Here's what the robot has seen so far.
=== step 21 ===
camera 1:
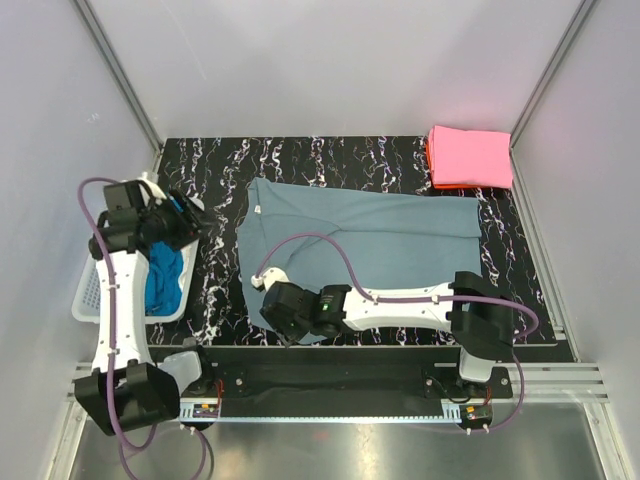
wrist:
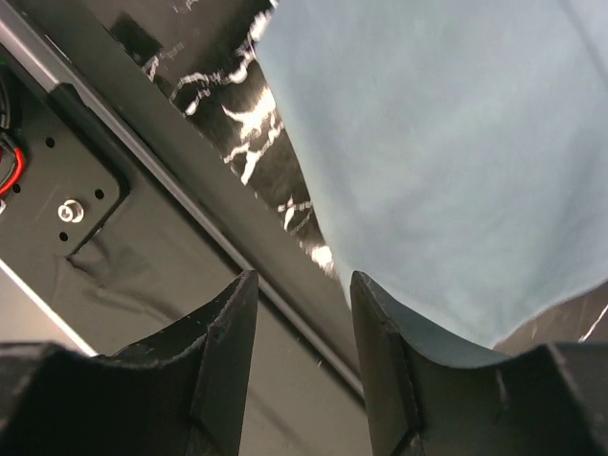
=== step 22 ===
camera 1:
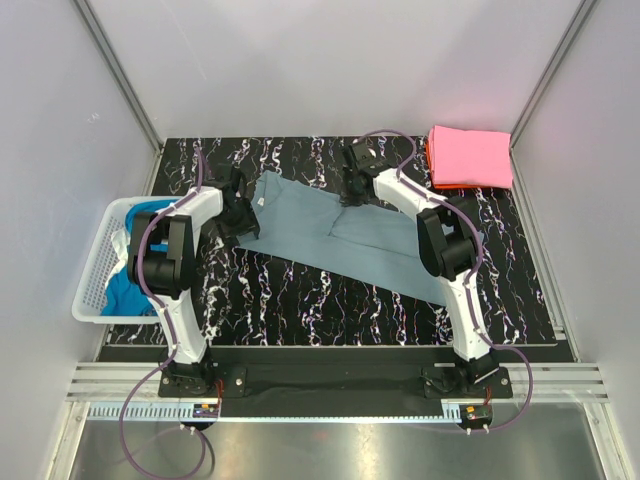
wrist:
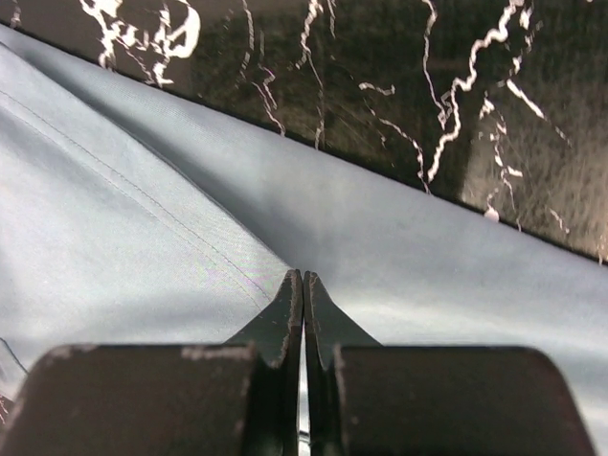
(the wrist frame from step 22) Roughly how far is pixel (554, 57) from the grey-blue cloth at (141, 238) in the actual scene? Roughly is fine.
around 19 cm
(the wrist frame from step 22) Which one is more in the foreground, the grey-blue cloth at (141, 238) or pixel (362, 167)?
pixel (362, 167)
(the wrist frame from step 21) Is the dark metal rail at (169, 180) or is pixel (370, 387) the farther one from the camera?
the dark metal rail at (169, 180)
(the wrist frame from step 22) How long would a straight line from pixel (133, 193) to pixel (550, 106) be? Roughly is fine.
around 18 cm
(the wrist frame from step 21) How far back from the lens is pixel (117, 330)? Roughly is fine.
around 25 cm
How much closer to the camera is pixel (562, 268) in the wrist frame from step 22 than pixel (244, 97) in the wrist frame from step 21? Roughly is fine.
6 cm
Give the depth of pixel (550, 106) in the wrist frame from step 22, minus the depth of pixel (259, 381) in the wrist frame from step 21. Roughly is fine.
-11 cm
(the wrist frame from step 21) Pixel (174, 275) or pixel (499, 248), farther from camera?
pixel (174, 275)
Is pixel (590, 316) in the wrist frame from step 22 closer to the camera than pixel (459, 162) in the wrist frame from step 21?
yes
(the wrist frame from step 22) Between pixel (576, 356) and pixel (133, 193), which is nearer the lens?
pixel (576, 356)
